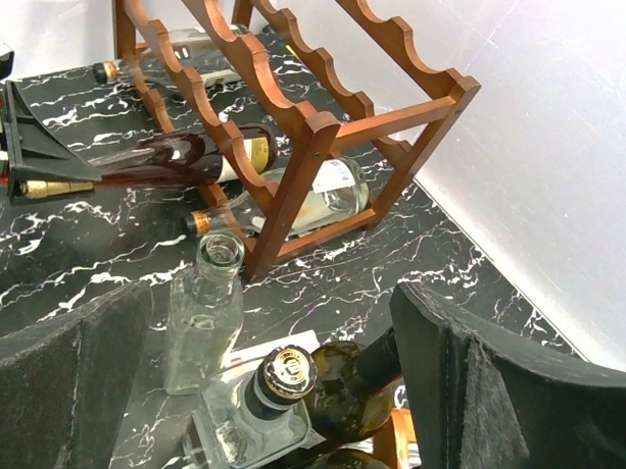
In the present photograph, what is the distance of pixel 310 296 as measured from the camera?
582 mm

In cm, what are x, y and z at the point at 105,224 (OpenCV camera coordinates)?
(-26.1, -1.2, 54.4)

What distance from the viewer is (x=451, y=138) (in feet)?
2.387

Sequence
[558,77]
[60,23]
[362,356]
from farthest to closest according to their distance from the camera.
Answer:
1. [60,23]
2. [558,77]
3. [362,356]

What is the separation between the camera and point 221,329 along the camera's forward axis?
32.8 centimetres

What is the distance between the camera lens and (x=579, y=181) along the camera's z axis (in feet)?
2.020

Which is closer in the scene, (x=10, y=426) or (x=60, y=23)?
(x=10, y=426)

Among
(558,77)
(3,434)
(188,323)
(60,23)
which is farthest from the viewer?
(60,23)

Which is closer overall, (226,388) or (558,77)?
(226,388)

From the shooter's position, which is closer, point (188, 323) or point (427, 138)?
point (188, 323)

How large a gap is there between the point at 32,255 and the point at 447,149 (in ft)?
2.035

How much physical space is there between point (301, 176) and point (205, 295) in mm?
162

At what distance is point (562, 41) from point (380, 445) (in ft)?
1.761

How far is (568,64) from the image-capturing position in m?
0.575

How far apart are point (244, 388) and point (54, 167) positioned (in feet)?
0.994

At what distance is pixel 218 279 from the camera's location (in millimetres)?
285

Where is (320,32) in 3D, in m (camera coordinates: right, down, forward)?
(0.013, -0.385, 0.842)

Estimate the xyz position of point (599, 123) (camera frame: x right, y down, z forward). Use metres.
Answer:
(0.365, -0.141, 0.574)

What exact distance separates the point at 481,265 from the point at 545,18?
0.356 meters

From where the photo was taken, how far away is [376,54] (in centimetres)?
77.3

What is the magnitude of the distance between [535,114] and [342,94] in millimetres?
269

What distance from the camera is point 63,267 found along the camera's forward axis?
1.632 feet

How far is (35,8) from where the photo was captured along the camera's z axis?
61.4cm
